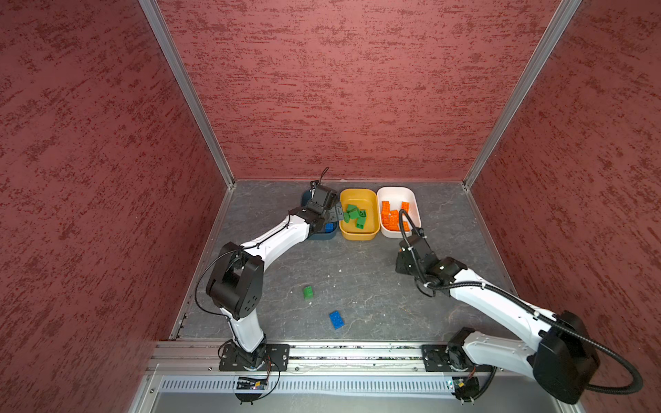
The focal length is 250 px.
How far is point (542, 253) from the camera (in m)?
0.823
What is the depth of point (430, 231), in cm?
105.8
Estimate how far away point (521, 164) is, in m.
0.916
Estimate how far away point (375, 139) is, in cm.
107.5
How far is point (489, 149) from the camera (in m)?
1.099
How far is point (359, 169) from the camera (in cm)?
121.7
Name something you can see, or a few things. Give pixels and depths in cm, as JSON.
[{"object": "yellow plastic bin", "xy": [366, 199], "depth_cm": 113.9}]
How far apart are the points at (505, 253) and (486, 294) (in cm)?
62.3
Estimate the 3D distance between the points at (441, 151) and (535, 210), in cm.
42.9
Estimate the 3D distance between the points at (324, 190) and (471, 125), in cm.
72.7
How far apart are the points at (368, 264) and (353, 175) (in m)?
0.476
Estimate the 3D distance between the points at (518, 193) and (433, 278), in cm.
59.8
